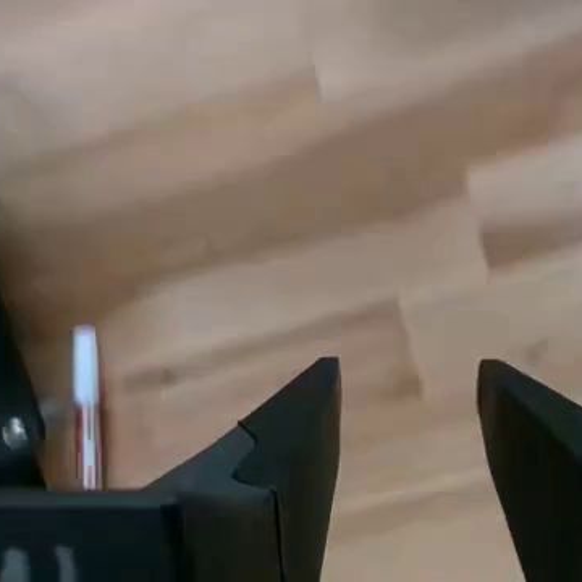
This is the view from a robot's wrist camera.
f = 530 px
Query: remaining end effector advance to the stray marker at (86,406)?
Result: 10.7 cm
Query: The stray marker at (86,406) is to the right of the end effector, true? Return a boolean.
Result: false
Query: What's the tool-frame vertical offset between the gripper's line and the stray marker at (86,406)?
Result: 7.2 cm down
